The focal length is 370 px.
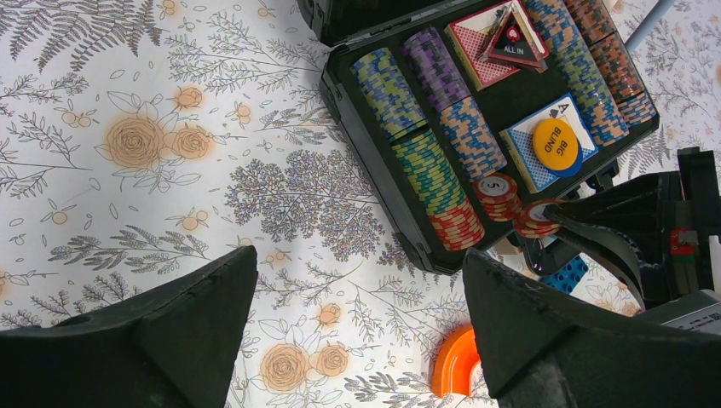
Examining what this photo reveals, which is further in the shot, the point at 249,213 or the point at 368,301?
the point at 368,301

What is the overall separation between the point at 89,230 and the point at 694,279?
1.253ft

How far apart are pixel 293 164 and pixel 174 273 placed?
5.20 inches

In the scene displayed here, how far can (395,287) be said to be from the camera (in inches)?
13.47

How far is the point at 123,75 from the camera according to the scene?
29.6 centimetres

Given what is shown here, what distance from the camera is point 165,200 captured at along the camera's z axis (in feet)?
0.96

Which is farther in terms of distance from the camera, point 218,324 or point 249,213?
point 249,213

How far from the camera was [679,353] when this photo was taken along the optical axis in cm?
4.6

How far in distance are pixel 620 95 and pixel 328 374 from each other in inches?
15.85

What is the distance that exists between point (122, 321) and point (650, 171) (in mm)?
581

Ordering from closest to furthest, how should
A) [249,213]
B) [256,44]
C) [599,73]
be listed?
[249,213] → [256,44] → [599,73]

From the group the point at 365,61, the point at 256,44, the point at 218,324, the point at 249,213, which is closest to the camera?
the point at 218,324

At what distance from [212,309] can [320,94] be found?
0.27 meters

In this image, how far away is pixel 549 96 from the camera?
1.169ft

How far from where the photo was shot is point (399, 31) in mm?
310

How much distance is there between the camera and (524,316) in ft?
0.30

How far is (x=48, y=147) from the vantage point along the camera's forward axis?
275mm

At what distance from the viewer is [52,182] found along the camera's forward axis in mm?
272

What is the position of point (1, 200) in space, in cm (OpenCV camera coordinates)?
(-25.8, -0.2, 26.2)

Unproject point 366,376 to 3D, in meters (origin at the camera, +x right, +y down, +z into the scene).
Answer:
(0.006, 0.153, 0.323)

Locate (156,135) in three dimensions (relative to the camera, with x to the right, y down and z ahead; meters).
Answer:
(-0.166, -0.056, 0.298)

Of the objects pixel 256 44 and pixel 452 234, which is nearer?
pixel 452 234

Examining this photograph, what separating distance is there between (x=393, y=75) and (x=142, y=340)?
26.4 cm
